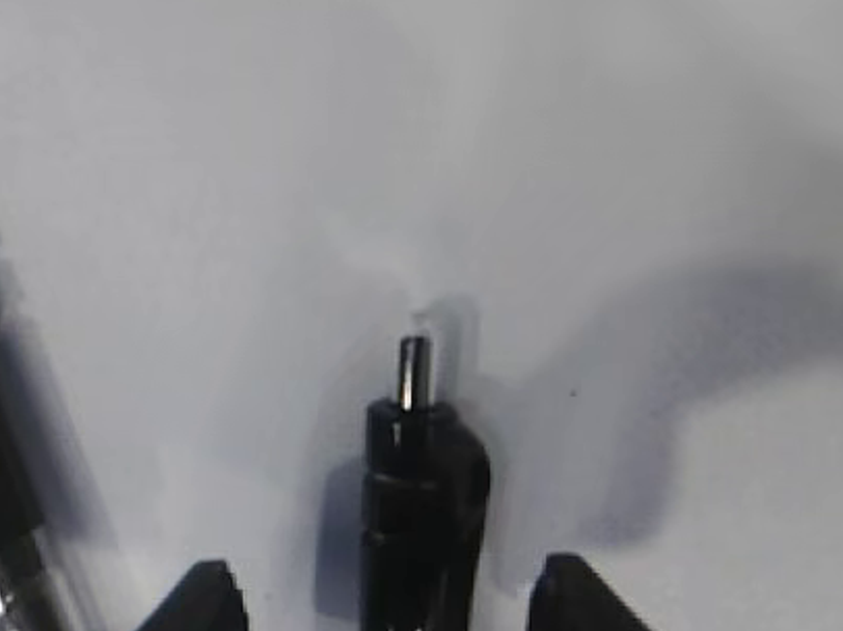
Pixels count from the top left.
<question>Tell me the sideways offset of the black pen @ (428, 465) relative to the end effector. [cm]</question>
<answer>Something like 0.6 cm to the right.</answer>
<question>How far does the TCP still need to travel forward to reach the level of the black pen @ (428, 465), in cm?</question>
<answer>That'd be 0.9 cm.</answer>
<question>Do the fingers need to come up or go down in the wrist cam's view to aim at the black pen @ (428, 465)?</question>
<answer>Needs to go up.</answer>
